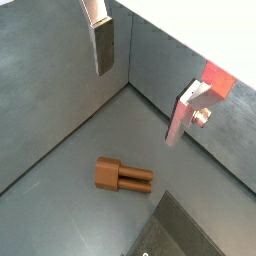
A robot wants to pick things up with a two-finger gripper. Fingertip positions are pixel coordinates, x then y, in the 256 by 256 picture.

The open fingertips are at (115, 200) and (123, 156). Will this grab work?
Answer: Yes

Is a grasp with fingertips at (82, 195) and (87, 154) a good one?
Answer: No

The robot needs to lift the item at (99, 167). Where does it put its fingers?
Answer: [[118, 197], [120, 158]]

